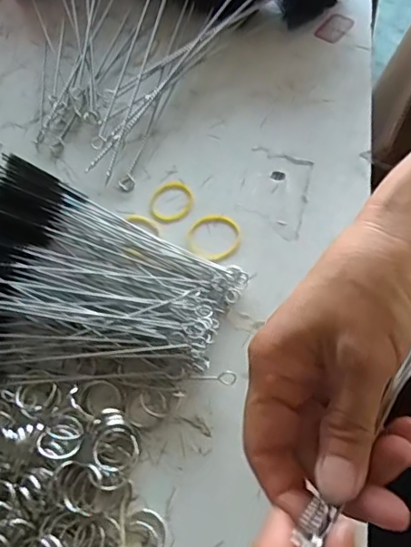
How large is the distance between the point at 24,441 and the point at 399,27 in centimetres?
157.5

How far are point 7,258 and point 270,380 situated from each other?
0.221 m

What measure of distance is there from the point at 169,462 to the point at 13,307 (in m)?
0.139

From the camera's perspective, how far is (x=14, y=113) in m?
0.458

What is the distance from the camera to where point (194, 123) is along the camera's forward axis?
0.427m

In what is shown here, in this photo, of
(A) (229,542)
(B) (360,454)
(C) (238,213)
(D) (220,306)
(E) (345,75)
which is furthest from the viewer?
(E) (345,75)

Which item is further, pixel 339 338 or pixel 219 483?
pixel 219 483

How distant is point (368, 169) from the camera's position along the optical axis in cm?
38.8

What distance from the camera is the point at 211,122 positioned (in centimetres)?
42.5

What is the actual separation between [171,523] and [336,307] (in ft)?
0.570

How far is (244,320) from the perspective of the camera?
35.2 cm

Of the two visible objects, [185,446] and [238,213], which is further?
[238,213]

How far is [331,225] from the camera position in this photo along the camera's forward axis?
1.230 feet

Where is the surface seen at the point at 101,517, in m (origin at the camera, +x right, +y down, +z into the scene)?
(-0.058, 0.135, 0.312)

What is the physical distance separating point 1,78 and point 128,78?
0.124m

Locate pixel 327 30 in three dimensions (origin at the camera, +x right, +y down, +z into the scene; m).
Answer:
(0.112, -0.223, 0.459)

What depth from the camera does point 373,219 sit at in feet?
0.726

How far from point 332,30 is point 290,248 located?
0.752 feet

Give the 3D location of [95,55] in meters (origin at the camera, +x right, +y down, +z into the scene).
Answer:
(-0.102, -0.203, 0.472)

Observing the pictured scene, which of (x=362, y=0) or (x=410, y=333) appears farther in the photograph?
(x=362, y=0)

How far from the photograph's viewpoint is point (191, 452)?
1.060 ft

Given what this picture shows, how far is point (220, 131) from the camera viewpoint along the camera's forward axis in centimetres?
42.0

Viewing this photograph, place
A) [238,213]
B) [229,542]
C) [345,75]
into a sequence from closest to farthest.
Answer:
[229,542] → [238,213] → [345,75]
